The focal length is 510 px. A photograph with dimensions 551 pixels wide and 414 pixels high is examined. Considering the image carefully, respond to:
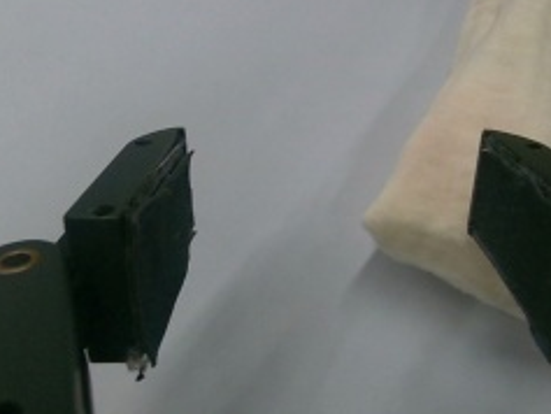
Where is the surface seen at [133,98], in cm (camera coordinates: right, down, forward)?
(-4.8, -3.7, 17.1)

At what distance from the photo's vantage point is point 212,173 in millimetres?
155

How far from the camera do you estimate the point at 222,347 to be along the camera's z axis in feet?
0.426

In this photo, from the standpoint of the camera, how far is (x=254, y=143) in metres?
0.160

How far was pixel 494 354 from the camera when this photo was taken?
0.126 meters

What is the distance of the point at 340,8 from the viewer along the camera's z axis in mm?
190

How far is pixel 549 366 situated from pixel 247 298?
78 mm

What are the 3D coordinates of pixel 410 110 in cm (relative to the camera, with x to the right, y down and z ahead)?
(4.5, -3.2, 16.5)

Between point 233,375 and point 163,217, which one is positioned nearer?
point 163,217

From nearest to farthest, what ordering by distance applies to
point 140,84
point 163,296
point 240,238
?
point 163,296 < point 240,238 < point 140,84

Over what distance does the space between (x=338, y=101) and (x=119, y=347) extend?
0.374ft

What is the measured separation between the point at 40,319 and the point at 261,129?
0.109 meters

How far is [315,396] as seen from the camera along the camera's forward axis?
123mm

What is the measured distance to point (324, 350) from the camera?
0.128 metres

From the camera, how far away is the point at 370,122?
0.535ft

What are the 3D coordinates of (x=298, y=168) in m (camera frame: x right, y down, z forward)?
(0.007, -0.012, 0.155)

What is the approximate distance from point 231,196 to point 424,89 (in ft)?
0.250

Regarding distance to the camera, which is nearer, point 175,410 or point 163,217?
point 163,217

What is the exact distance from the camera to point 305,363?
0.127 m

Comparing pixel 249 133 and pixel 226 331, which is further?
pixel 249 133

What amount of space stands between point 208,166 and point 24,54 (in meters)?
0.086

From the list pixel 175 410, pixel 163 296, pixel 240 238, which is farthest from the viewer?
pixel 240 238

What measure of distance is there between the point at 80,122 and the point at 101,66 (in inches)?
1.00
